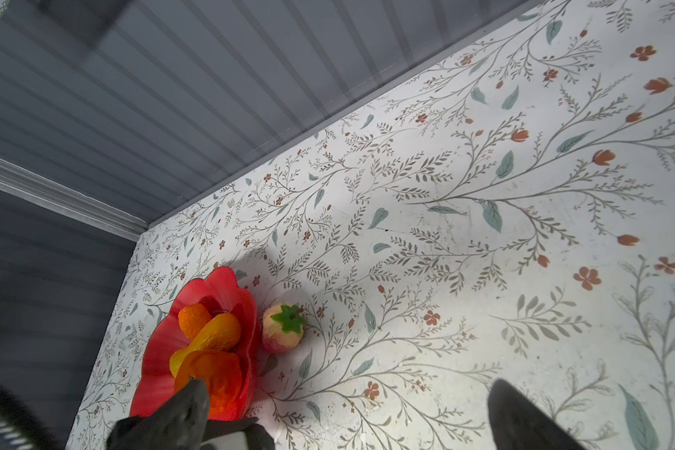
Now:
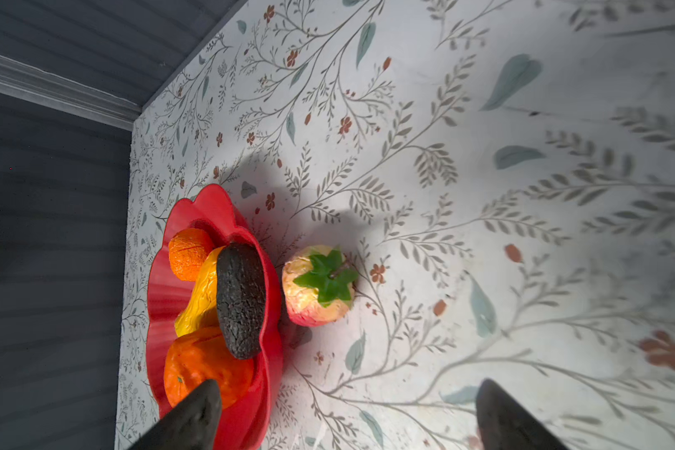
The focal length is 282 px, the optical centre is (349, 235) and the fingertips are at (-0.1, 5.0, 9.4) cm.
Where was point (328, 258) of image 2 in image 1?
[291, 308]
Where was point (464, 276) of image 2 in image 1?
[362, 304]
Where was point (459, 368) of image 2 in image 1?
[360, 352]
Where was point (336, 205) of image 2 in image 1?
[299, 277]
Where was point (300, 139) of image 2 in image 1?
[280, 243]
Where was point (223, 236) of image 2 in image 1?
[218, 306]
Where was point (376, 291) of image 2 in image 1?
[319, 322]
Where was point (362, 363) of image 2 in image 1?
[309, 369]
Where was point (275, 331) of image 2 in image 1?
[255, 354]
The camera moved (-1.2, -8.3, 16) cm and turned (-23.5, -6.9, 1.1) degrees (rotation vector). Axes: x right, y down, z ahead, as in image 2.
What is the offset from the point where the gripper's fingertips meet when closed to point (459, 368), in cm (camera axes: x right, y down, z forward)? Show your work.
Match in image 1: (360, 352)
Lens distortion: small
Corrected for the turn = (360, 352) rotated by (23.5, 6.9, -1.1) degrees = (394, 230)
Shift in y = 230 − 368 = -138 px
Pixels from centre = 230 − 235 = -5 px
Depth = (focal length × move down − pixels from centre × move ahead) ÷ shift = (282 × (-8.3) − (-5) × 16) ÷ (-138) = (-2340.6 − (-80)) ÷ (-138) = -2260.6 ÷ (-138) = 16.4 cm
Right of the camera ≈ 6.4 cm
Down from the camera ≈ 7.3 cm
Offset = (right, down, depth) − fingertips = (6.4, 7.3, 16.4) − (-0.1, 5.0, 9.4) = (6.5, 2.3, 7.0) cm
Between the fingers? no
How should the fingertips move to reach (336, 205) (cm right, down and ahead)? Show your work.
Match in image 1: (299, 277)
Lens distortion: small, but non-square pixels can throw off triangulation
Depth ≈ 22.8 cm
Right of the camera = (x − centre x) × depth ÷ focal length = (336 − 349) × 22.8 ÷ 282 = -1.1 cm
Down from the camera = (y − centre y) × depth ÷ focal length = (205 − 235) × 22.8 ÷ 282 = -2.4 cm
Offset = (right, down, depth) − fingertips = (-1.1, -2.4, 22.8) − (-0.1, 5.0, 9.4) = (-1.0, -7.4, 13.4) cm
Between the fingers? no
